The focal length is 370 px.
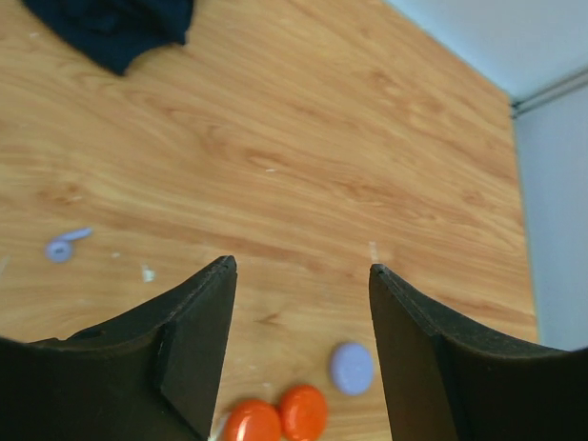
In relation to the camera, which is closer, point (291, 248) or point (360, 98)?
point (291, 248)

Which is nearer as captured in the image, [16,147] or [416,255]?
[16,147]

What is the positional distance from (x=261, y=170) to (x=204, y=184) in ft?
0.212

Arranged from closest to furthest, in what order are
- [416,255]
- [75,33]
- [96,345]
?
[96,345] → [75,33] → [416,255]

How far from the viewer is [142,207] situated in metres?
0.307

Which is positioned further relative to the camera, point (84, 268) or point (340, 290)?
point (340, 290)

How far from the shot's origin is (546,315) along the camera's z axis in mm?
680

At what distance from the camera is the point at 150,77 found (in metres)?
0.338

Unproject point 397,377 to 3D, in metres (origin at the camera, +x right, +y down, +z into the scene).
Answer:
(0.028, 0.042, 0.099)

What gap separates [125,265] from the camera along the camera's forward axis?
29.0 centimetres

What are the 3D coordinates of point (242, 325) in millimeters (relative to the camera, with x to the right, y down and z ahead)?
(-45, 93, 329)

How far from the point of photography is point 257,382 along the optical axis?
0.324 metres

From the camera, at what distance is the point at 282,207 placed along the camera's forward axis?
38.3cm

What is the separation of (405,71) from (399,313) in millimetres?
554

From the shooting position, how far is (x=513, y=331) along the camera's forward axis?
1.849 ft

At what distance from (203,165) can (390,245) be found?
24.5cm

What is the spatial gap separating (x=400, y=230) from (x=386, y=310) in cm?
37.6

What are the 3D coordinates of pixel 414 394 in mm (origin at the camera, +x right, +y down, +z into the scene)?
(27, 40, 84)

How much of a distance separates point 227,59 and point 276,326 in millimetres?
275

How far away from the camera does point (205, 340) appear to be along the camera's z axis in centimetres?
10.9

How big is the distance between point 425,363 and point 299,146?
0.358m

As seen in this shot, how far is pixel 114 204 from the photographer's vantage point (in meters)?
0.296

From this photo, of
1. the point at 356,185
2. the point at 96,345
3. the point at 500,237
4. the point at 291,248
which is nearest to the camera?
the point at 96,345
